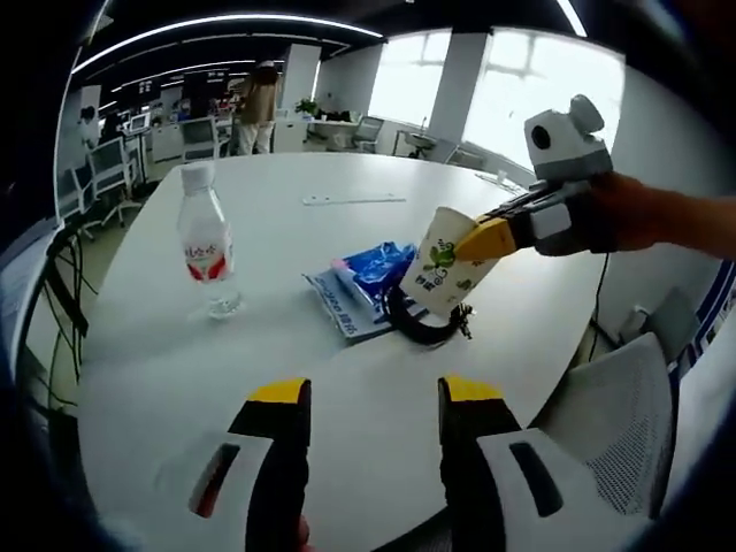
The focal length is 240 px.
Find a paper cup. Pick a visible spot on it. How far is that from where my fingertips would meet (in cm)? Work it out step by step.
Where the fingertips would meet: at (370, 367), depth ≈ 12.4 cm
Paper cup: at (438, 281), depth ≈ 19.0 cm
Ahead = object depth − fingertip depth = 19.0 − 12.4 = 6.6 cm
Right of the fingertips ≈ 5.3 cm
Down from the fingertips ≈ -4.5 cm
Total distance = √(ahead² + right² + down²) = √(6.6² + 5.3² + (-4.5)²) = 9.6 cm
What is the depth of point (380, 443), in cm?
17.8
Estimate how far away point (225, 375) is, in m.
0.19
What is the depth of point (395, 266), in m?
0.33
